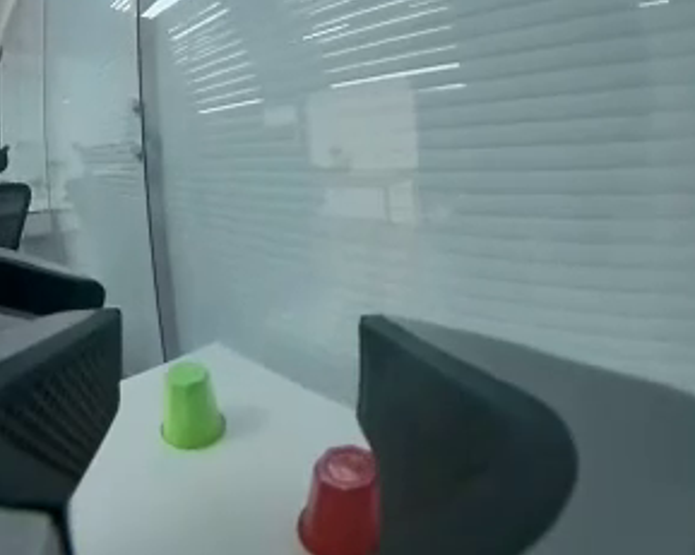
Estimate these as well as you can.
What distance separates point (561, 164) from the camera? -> 34cm.
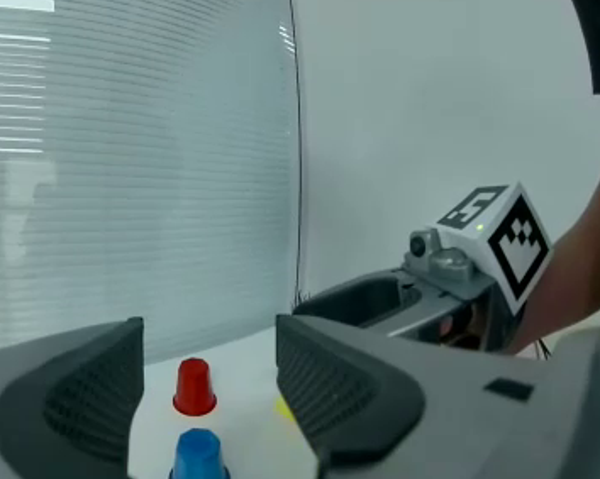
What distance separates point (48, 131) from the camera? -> 28cm.
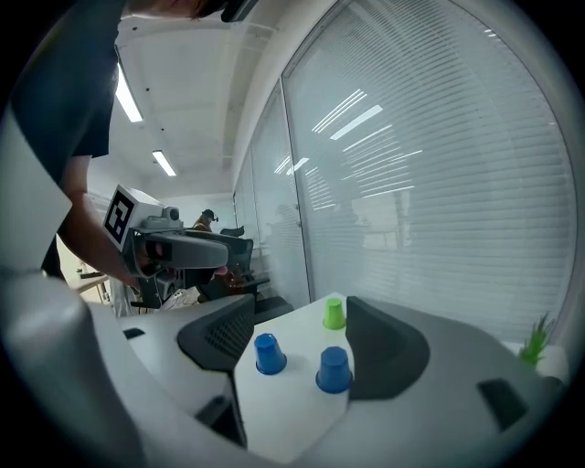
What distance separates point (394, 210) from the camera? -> 38cm.
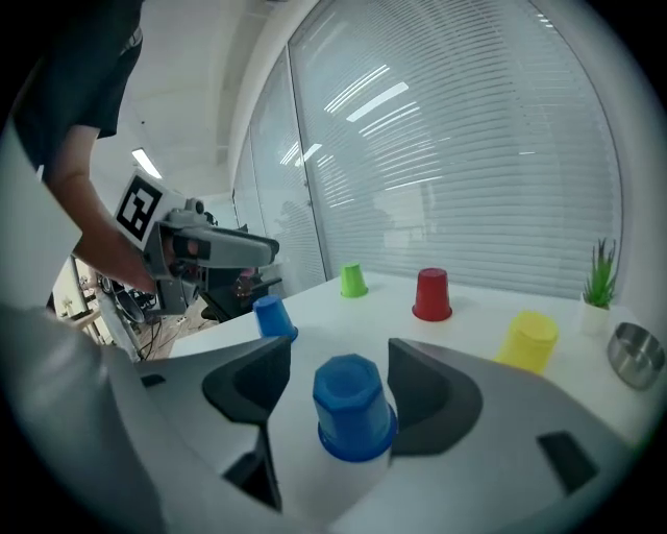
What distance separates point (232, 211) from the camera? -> 355cm.
